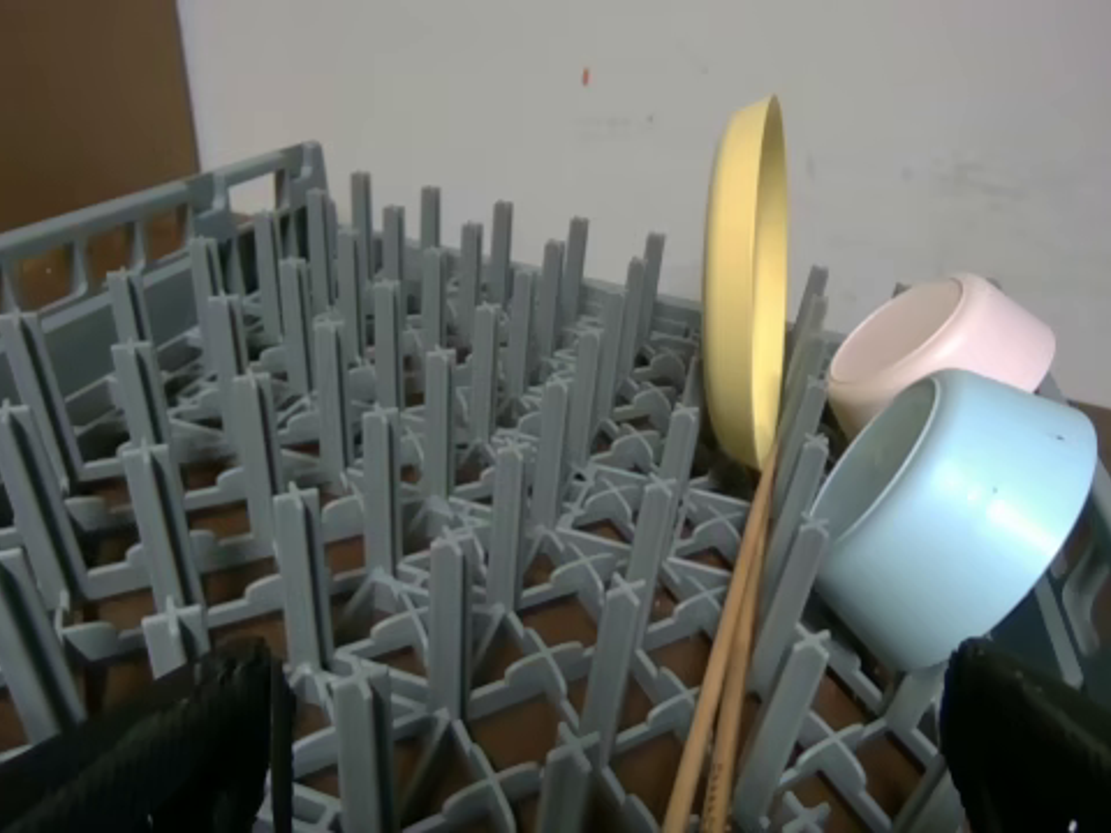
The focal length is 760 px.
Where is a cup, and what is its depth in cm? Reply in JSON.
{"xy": [950, 500], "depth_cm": 23.8}
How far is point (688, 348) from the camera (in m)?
0.528
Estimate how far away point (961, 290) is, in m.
0.375
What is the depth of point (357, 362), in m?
0.461
